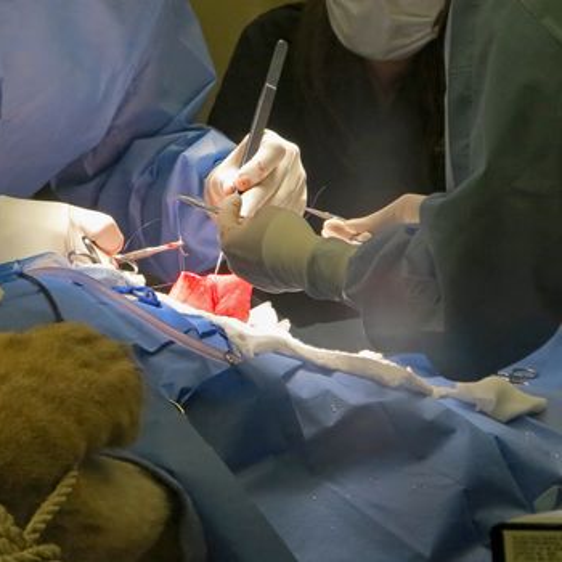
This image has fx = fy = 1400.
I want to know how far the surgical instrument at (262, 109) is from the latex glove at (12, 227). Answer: about 27 centimeters
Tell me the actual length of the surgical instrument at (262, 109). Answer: about 24 centimeters
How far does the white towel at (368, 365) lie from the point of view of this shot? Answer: about 118 centimeters
